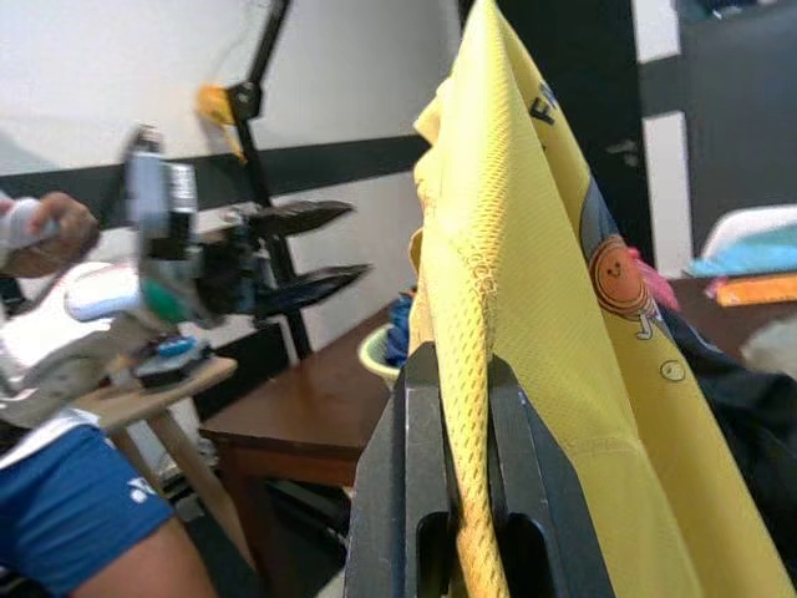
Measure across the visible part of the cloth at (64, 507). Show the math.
Actual size ≈ 16.8 cm
Edges: (29, 458), (105, 564)
Size in pixels = √((105 − 29)² + (564 − 458)²) = 130 px
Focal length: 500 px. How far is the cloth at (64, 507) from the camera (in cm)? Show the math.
Distance from the camera = focal length × actual size / size in pixels = 500 × 16.8 / 130 = 64.6 cm
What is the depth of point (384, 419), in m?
0.076
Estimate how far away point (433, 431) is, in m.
0.073
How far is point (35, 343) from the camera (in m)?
0.327
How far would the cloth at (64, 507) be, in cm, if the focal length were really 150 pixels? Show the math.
Distance from the camera = focal length × actual size / size in pixels = 150 × 16.8 / 130 = 19.4 cm
